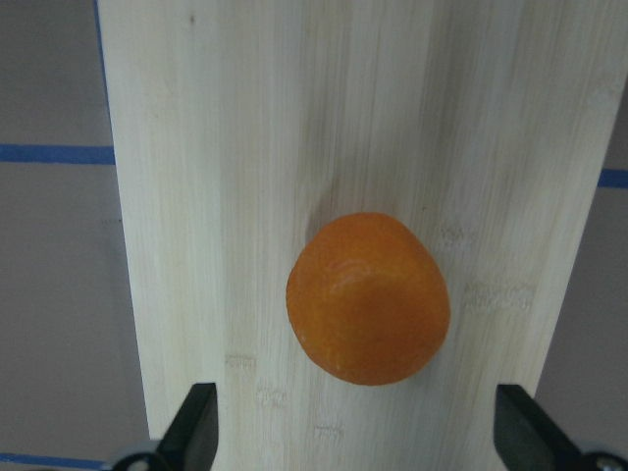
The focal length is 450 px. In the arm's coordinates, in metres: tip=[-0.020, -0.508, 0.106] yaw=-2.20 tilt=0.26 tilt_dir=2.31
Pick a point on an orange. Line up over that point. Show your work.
Orange: at (367, 301)
Spot straight below the gripper: (350, 350)
Offset right in the image ≈ 0.007 m
Offset up in the image ≈ 0.020 m
Image right, in the arm's axes = (cos(yaw), sin(yaw)) = (cos(-2.20), sin(-2.20)) = (-0.589, -0.808)
Image up, in the arm's axes = (-sin(yaw), cos(yaw)) = (0.808, -0.589)
Move = offset right × image right + offset up × image up = 0.007 × (-0.589, -0.808) + 0.020 × (0.808, -0.589) = (0.012, -0.017) m
Target = tip + move = (-0.020, -0.508) + (0.012, -0.017) = (-0.008, -0.525) m
Distance to move = √(0.012² + (-0.017)²) = 0.021 m
Lined up before moving (within 0.02 m)? 0.021 ≥ 0.02, so no
